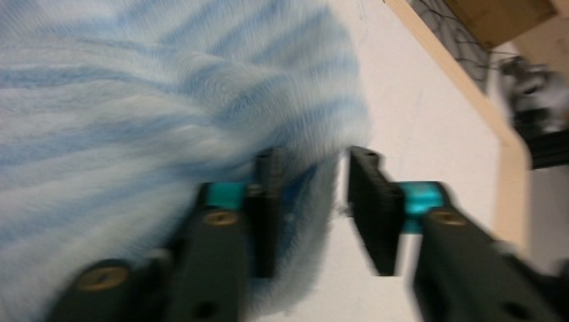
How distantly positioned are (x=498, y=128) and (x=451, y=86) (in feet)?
0.312

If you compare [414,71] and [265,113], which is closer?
[265,113]

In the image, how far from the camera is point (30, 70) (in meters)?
0.088

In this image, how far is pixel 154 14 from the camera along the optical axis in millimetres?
125

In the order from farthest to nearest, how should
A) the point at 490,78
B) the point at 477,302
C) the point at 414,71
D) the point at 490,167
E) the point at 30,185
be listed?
the point at 490,78
the point at 490,167
the point at 414,71
the point at 30,185
the point at 477,302

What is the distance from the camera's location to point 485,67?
1.861 meters

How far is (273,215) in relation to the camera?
0.074m

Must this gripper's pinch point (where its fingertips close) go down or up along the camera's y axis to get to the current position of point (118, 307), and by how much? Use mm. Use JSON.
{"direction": "down", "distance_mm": 17}

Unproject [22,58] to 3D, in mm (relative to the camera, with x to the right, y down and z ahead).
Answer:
(-80, -31, 88)

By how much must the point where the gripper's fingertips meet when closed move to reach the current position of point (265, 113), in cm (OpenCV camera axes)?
(-1.7, -2.8, 1.9)

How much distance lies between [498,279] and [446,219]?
0.061 feet

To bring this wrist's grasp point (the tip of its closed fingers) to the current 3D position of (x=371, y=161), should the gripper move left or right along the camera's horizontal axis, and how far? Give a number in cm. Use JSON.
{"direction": "right", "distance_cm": 1.8}

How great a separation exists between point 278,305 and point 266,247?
0.205 ft

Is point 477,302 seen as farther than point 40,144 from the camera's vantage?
No

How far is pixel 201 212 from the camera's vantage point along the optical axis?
69 mm

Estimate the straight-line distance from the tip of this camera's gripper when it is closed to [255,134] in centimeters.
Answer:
3.3

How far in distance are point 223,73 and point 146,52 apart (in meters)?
0.032

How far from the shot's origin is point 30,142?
85 millimetres

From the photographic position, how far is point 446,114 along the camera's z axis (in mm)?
261

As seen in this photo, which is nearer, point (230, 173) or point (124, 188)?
point (124, 188)

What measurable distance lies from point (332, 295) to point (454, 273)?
0.117 metres

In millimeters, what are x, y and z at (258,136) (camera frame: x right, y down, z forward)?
(-11, -11, 130)

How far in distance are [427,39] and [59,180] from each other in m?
0.307

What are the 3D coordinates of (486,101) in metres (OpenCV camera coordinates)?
(0.219, -0.064, 0.313)

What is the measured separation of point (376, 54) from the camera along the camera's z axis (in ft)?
0.746

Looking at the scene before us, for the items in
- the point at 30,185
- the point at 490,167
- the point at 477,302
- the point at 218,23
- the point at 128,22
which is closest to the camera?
the point at 477,302

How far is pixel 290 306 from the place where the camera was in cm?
13.0
